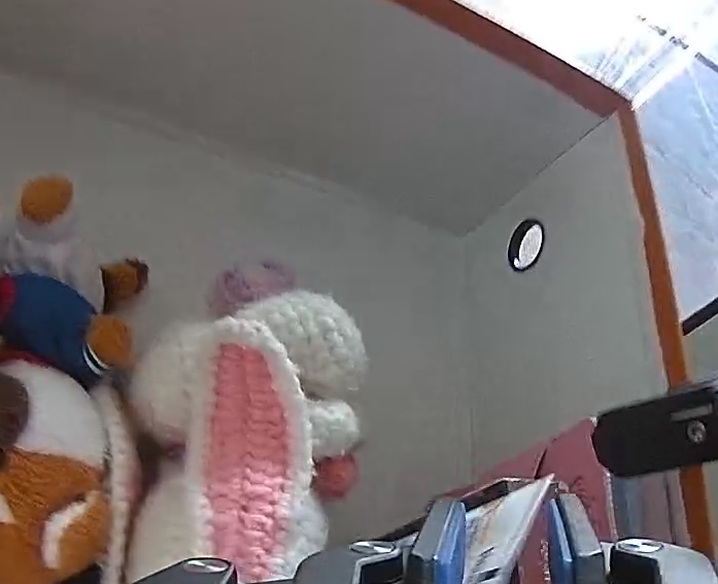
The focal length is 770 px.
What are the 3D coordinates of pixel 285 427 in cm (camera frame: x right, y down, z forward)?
(-1.7, 3.0, 17.1)

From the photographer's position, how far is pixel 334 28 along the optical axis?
23.7cm

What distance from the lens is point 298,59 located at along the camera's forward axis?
0.248 m

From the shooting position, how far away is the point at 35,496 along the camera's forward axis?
0.502 feet

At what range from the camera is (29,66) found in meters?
0.252

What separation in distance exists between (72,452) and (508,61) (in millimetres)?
177

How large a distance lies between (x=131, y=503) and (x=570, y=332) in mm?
153

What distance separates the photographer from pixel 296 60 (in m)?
0.248

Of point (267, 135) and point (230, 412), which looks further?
point (267, 135)

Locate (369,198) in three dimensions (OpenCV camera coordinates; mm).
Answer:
(4, -37, 306)

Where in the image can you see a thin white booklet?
[499,559]

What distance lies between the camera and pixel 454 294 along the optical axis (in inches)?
12.06

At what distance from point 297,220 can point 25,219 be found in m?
0.119

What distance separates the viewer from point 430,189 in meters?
0.299

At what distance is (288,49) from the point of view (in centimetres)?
24.5

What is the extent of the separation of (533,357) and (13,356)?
6.75 inches
